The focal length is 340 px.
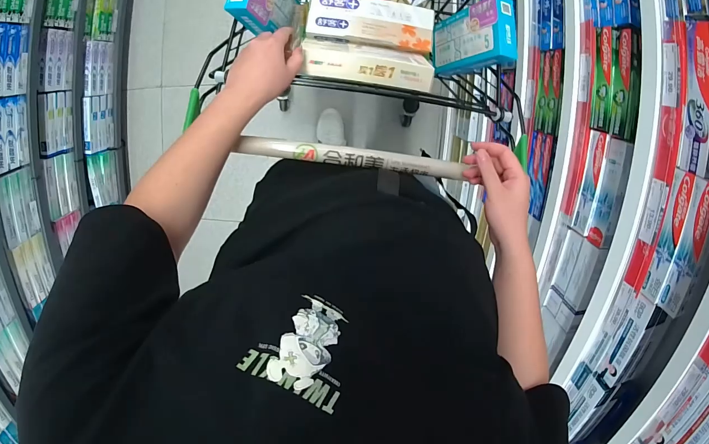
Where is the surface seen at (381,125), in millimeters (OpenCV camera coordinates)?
(113, -388, 1341)

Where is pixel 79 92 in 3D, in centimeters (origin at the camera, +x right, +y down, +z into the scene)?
(-108.8, -49.3, 95.2)

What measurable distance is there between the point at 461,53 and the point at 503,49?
0.388 feet

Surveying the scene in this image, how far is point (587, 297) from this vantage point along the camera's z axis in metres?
0.557

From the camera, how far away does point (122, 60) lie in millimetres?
1132

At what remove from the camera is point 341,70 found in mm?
511

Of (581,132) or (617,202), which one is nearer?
(617,202)

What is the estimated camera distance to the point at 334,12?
0.540m

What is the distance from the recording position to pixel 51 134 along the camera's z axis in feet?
2.737

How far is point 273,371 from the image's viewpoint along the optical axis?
175 mm

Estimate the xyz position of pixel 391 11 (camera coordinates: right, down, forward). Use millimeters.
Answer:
(76, -392, 551)

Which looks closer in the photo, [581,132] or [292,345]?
[292,345]

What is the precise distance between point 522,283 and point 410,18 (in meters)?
0.500

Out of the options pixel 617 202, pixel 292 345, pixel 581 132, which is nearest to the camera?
pixel 292 345

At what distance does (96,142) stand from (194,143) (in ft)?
3.851

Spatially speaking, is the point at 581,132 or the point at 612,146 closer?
the point at 612,146

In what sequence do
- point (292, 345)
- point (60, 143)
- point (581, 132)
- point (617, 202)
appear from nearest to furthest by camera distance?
1. point (292, 345)
2. point (617, 202)
3. point (581, 132)
4. point (60, 143)

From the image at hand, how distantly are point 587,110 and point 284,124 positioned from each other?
3.677 ft

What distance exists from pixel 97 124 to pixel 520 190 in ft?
4.841

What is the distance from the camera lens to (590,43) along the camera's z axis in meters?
0.492

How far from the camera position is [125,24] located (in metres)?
1.083

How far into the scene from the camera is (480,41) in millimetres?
500

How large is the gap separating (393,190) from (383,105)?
1.023 metres
